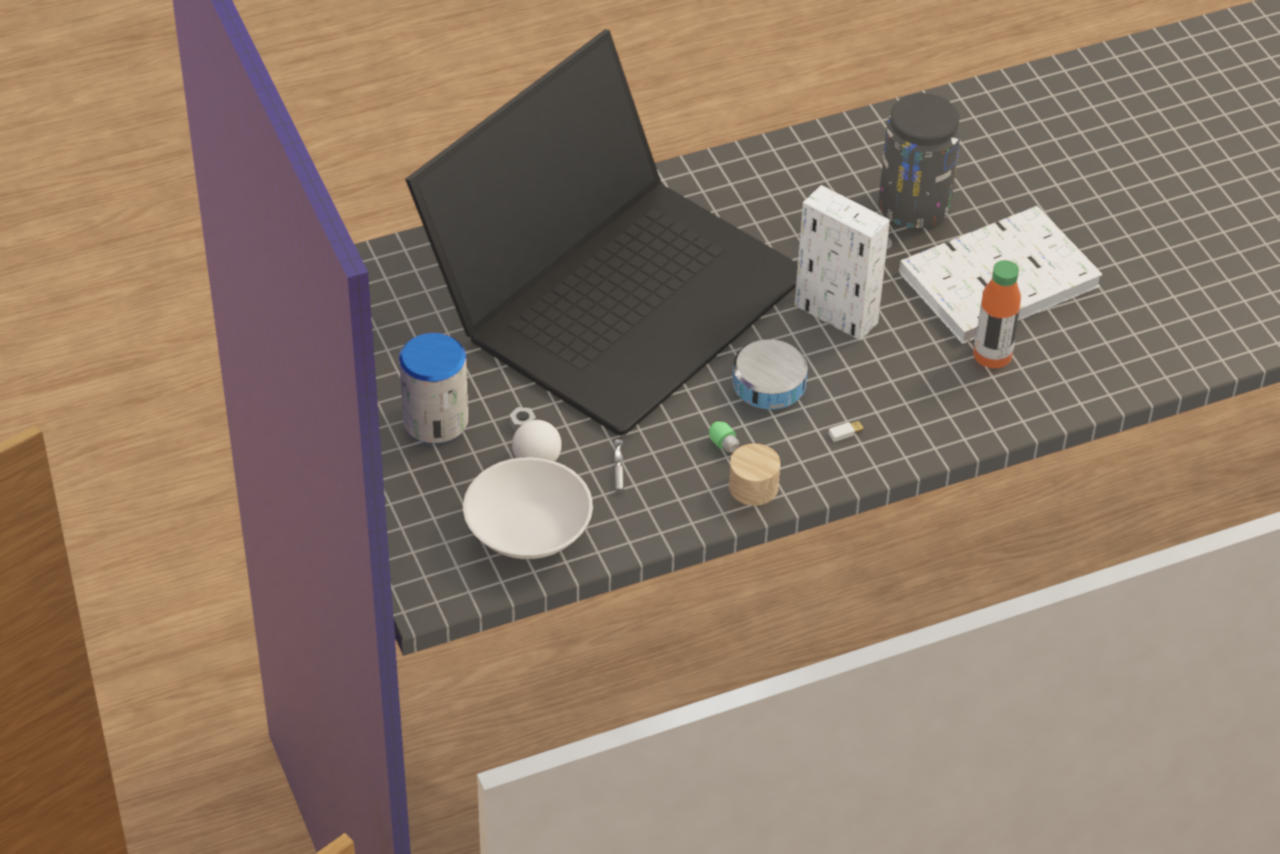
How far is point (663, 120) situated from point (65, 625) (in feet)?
6.04

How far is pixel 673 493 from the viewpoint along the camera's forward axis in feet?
10.46

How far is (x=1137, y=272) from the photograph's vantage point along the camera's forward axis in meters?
3.44

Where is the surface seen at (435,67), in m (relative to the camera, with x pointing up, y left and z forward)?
(0.637, 0.362, 5.070)

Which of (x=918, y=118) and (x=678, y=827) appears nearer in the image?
(x=678, y=827)

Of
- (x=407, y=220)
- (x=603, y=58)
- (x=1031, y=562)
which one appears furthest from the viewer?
(x=407, y=220)

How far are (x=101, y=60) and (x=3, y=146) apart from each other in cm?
26.8

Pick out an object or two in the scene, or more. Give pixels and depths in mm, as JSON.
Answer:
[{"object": "cylinder", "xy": [754, 474], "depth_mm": 3153}, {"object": "box", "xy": [841, 262], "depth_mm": 3287}]

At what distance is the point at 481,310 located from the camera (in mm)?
3334

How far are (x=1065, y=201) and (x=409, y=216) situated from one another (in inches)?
62.31

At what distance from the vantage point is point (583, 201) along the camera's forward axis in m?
3.42

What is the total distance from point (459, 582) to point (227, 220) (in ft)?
1.57

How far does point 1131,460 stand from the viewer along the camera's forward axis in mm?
4470

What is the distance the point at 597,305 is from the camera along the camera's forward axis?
11.042ft

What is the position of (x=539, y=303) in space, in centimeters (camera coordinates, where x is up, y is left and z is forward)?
(14.5, 11.8, 336.6)

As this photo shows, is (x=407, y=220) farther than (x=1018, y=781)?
Yes

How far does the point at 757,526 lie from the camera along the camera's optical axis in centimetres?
315.7

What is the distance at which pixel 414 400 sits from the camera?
3182 mm
